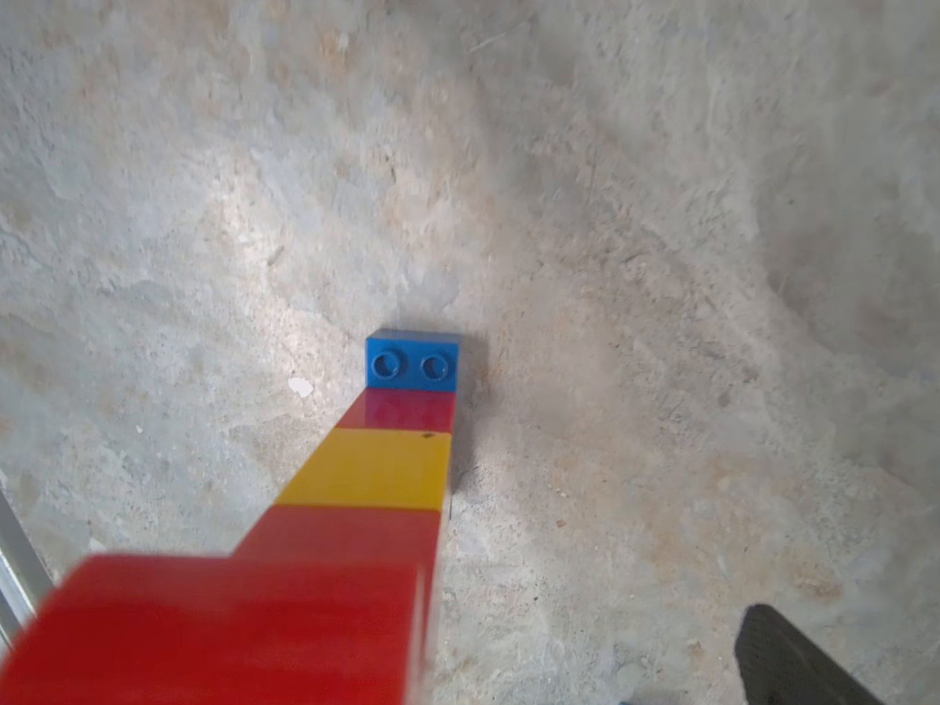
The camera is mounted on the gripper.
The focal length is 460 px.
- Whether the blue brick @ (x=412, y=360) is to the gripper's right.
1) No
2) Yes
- 1
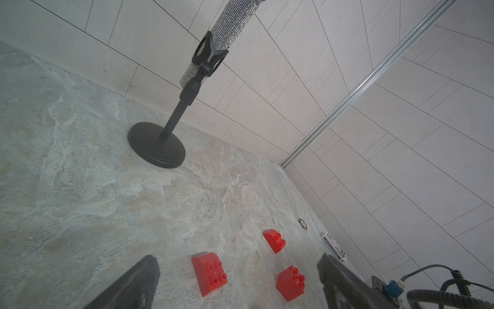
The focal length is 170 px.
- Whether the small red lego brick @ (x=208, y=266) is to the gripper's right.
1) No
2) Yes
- 1
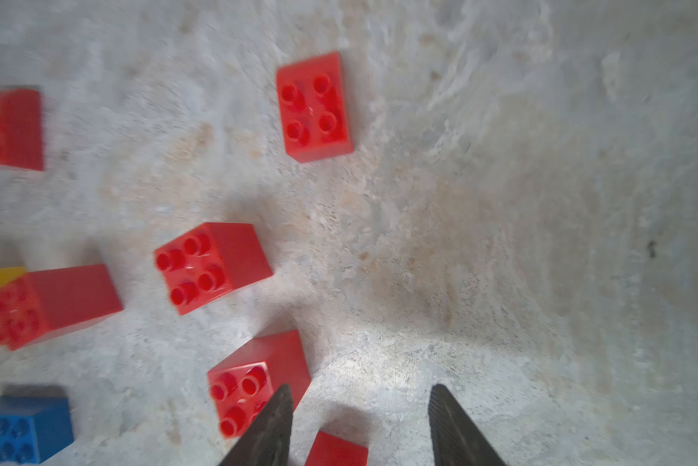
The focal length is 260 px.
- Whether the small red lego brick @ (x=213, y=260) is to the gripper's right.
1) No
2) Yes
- 1
